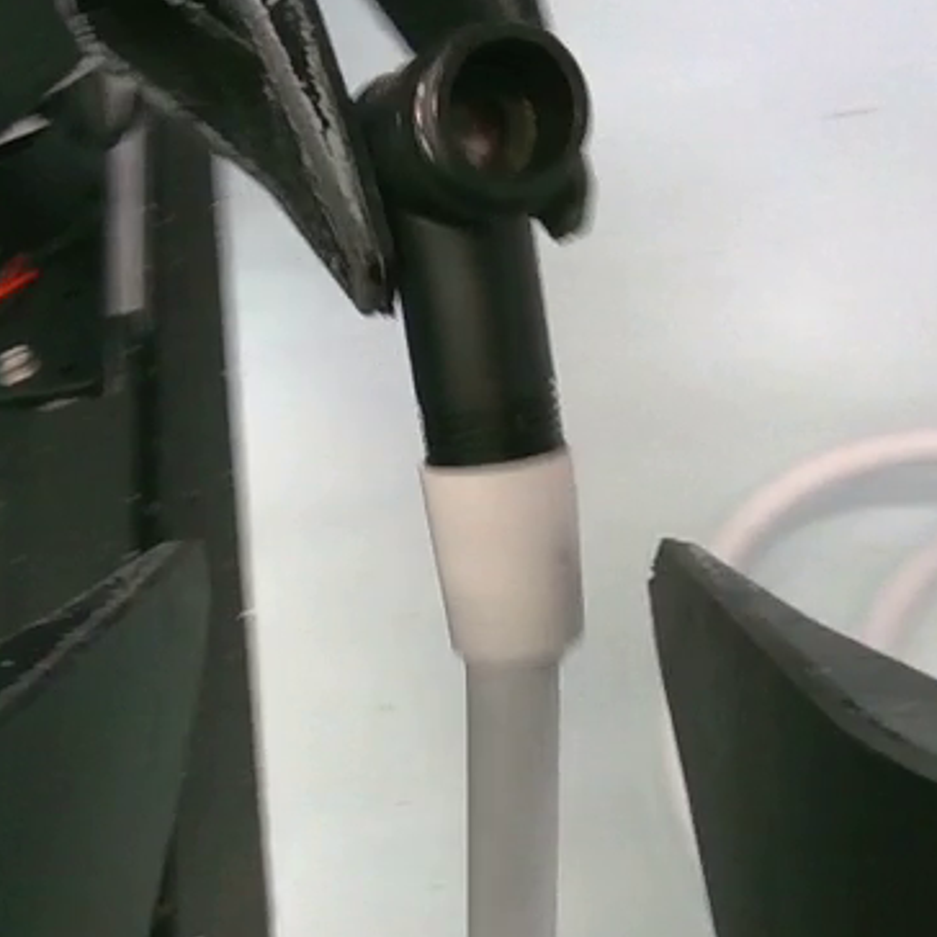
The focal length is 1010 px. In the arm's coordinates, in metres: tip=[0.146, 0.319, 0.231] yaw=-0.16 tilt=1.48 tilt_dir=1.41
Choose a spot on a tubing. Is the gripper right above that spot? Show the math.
Tubing: at (508, 858)
Spot straight below the gripper: (428, 563)
Error right in the picture ≈ 0.012 m
Error up in the picture ≈ -0.037 m
Picture right, in the arm's axes = (cos(yaw), sin(yaw)) = (cos(-0.16), sin(-0.16)) = (0.987, -0.159)
Picture up, in the arm's axes = (-sin(yaw), cos(yaw)) = (0.159, 0.987)
Move = error right · picture right + error up · picture up = 0.012 · (0.987, -0.159) + (-0.037) · (0.159, 0.987) = (0.006, -0.038) m
New position = tip + move = (0.146, 0.319) + (0.006, -0.038) = (0.152, 0.281) m
Distance to move = √(0.006² + (-0.038)²) = 0.038 m
Lined up (within 0.02 m)? 0.038 ≥ 0.02, so no
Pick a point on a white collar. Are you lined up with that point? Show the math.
White collar: at (503, 549)
Spot straight below the gripper: (428, 563)
Error right in the picture ≈ 0.011 m
Error up in the picture ≈ -0.003 m
Picture right, in the arm's axes = (cos(yaw), sin(yaw)) = (cos(-0.16), sin(-0.16)) = (0.987, -0.159)
Picture up, in the arm's axes = (-sin(yaw), cos(yaw)) = (0.159, 0.987)
Move = error right · picture right + error up · picture up = 0.011 · (0.987, -0.159) + (-0.003) · (0.159, 0.987) = (0.010, -0.005) m
New position = tip + move = (0.146, 0.319) + (0.010, -0.005) = (0.156, 0.314) m
Distance to move = √(0.010² + (-0.005)²) = 0.011 m
Lined up (within 0.02 m)? 0.011 < 0.02, so yes
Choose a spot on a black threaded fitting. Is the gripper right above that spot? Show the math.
Black threaded fitting: at (490, 111)
Spot straight below the gripper: (428, 563)
Error right in the picture ≈ 0.008 m
Error up in the picture ≈ 0.037 m
Picture right, in the arm's axes = (cos(yaw), sin(yaw)) = (cos(-0.16), sin(-0.16)) = (0.987, -0.159)
Picture up, in the arm's axes = (-sin(yaw), cos(yaw)) = (0.159, 0.987)
Move = error right · picture right + error up · picture up = 0.008 · (0.987, -0.159) + 0.037 · (0.159, 0.987) = (0.014, 0.035) m
New position = tip + move = (0.146, 0.319) + (0.014, 0.035) = (0.160, 0.354) m
Distance to move = √(0.014² + 0.035²) = 0.038 m
Lined up (within 0.02 m)? 0.038 ≥ 0.02, so no
